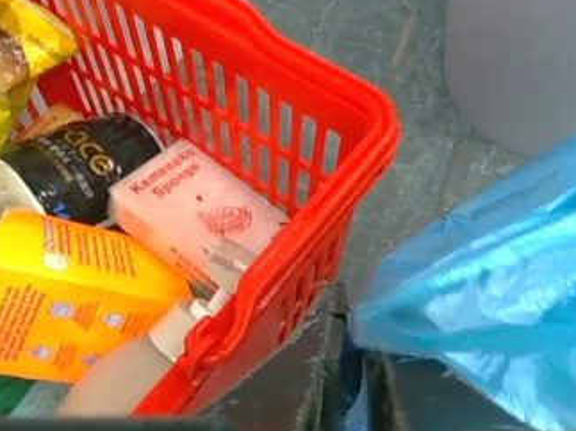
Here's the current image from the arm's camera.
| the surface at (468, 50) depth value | 55.7 cm |
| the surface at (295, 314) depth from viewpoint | 43.1 cm |
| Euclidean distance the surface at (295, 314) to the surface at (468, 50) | 27.2 cm |
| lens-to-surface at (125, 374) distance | 39.0 cm |
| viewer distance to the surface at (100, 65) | 49.6 cm |
